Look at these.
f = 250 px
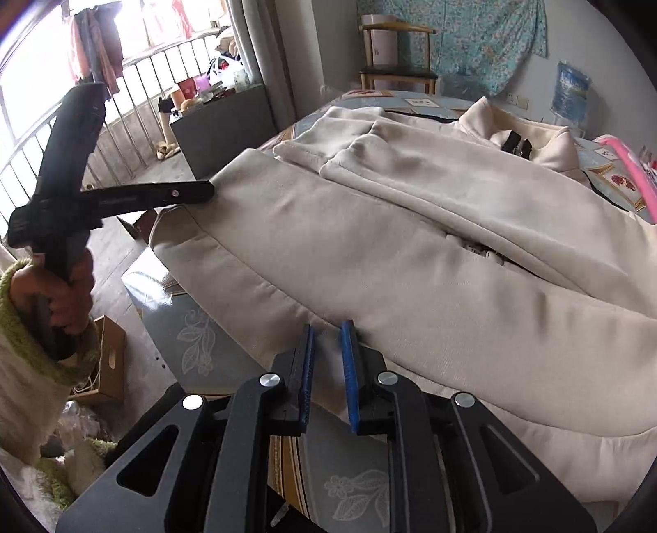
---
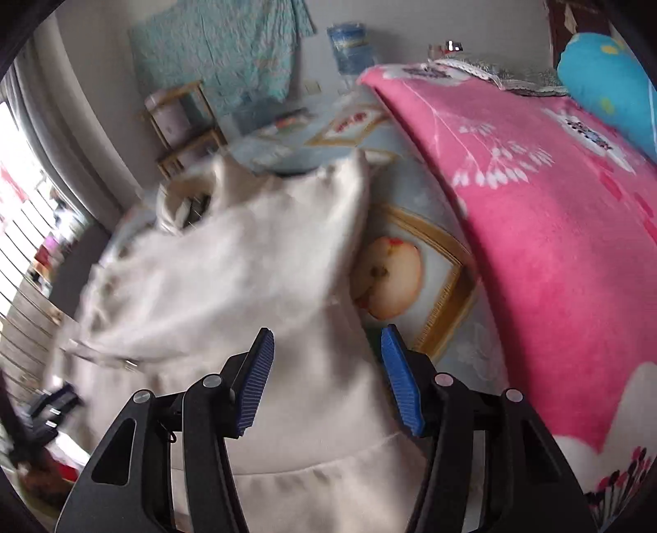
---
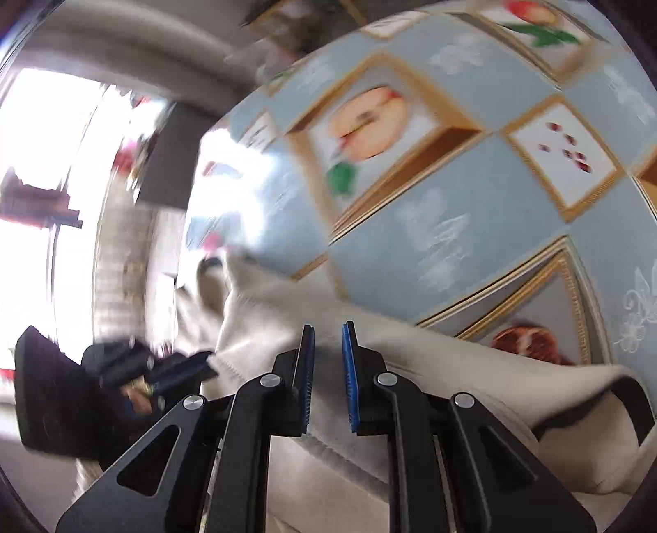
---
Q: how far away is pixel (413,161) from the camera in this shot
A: That's 147 millimetres.
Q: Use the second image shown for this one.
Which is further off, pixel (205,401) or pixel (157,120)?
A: Farther: pixel (157,120)
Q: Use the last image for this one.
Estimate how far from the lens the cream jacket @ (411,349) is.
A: About 106 millimetres.
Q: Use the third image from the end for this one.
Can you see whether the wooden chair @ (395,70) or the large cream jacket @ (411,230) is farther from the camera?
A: The wooden chair is further away.
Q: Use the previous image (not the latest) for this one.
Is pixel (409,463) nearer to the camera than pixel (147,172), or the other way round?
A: The closer one is pixel (409,463).
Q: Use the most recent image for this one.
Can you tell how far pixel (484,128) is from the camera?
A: It's 117 millimetres away.
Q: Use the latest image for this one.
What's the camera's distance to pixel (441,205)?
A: Roughly 134 millimetres.
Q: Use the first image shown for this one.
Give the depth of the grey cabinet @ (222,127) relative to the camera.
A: 1147 millimetres.
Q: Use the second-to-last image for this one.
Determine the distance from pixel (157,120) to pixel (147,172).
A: Somewhere around 373 millimetres.
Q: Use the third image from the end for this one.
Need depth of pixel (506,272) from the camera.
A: Maybe 129 millimetres.
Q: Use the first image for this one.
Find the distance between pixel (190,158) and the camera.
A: I'd say 1169 millimetres.
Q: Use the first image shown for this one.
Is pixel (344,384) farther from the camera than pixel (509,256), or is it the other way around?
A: Pixel (509,256) is further away.
